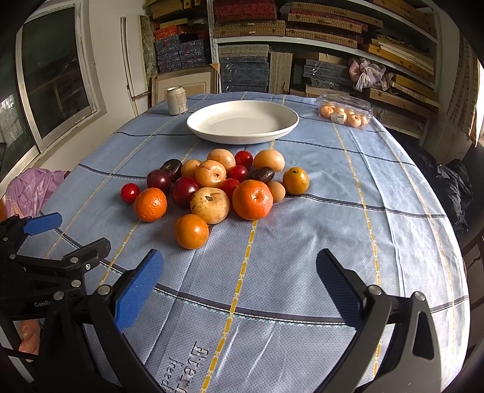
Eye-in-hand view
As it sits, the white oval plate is 4 cm tall.
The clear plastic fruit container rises 7 cm from the table.
